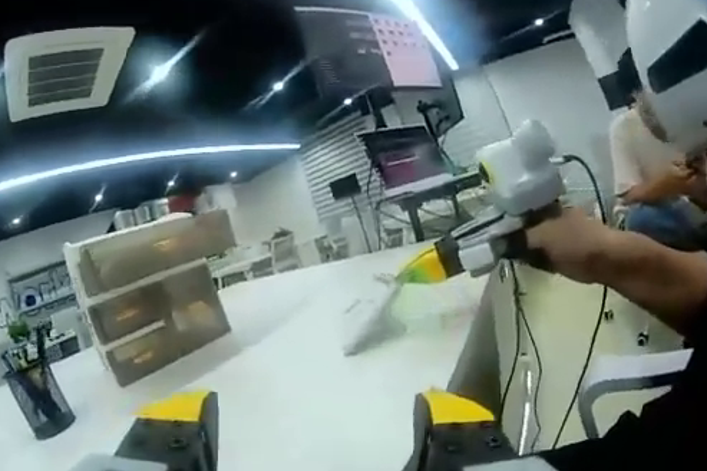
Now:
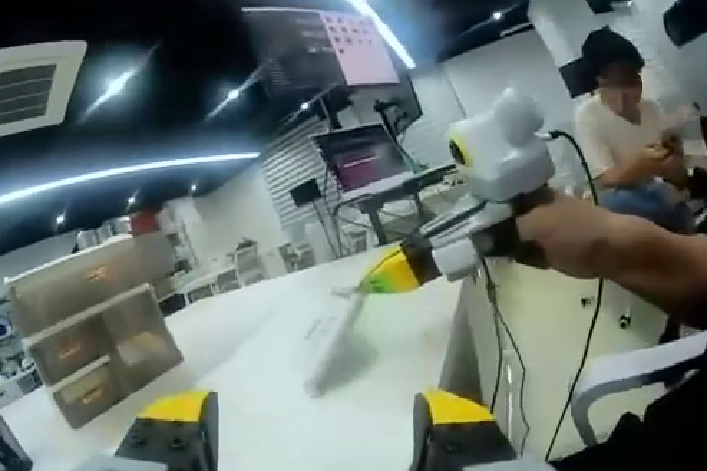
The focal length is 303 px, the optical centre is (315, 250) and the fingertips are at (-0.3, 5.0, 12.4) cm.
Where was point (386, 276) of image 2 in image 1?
[420, 269]
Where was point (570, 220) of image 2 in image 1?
[571, 234]
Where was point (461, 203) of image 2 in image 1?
[486, 213]
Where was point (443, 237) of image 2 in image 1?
[468, 240]
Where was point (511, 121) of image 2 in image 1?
[526, 150]
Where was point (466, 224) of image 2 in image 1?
[487, 232]
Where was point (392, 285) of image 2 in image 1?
[425, 276]
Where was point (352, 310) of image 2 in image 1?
[389, 296]
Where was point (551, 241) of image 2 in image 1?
[554, 250]
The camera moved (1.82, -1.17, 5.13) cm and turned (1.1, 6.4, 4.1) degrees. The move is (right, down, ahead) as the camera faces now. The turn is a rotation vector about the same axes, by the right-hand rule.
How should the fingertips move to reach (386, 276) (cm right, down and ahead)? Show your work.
Same point in image 1: (420, 269)
Lens distortion: small
Without the rotation = (420, 269) rotated by (-1.1, -6.4, -4.1) degrees = (385, 268)
Parallax in y = 268 − 276 = -8 px, too small to triangulate
Depth ≈ 22.2 cm
Right of the camera = (x − centre x) × depth / focal length = (386 − 315) × 22.2 / 303 = 5.2 cm
Down from the camera = (y − centre y) × depth / focal length = (276 − 250) × 22.2 / 303 = 1.9 cm
Offset = (right, down, depth) − fingertips = (5.2, 1.9, 22.2) − (-0.3, 5.0, 12.4) = (5.5, -3.1, 9.8) cm
Would closing now pinch that exact spot? no
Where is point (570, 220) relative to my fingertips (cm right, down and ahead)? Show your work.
Same point in image 1: (571, 234)
Lens distortion: too large to triangulate
Depth ≈ 15.8 cm
Right of the camera ≈ 18.1 cm
Down from the camera ≈ -2.1 cm
Offset = (right, down, depth) − fingertips = (18.1, -2.1, 15.8) − (-0.3, 5.0, 12.4) = (18.4, -7.1, 3.4) cm
Would closing now pinch that exact spot? no
